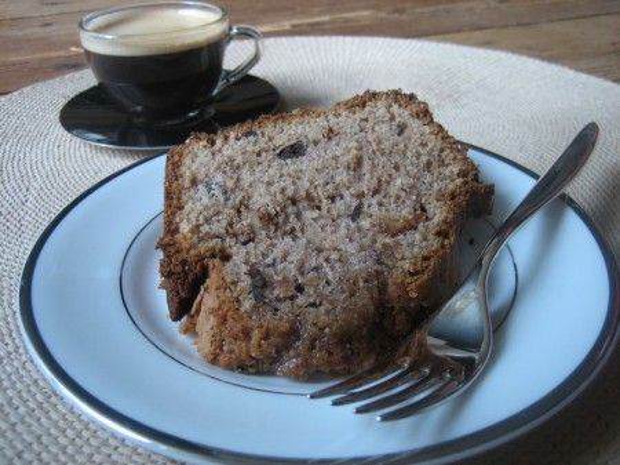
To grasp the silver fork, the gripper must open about 1.8 centimetres.
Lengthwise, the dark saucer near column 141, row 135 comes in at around 10.1 centimetres.
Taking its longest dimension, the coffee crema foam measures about 6.9 centimetres.
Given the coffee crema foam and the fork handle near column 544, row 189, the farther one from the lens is the coffee crema foam.
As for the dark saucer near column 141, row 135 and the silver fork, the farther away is the dark saucer.
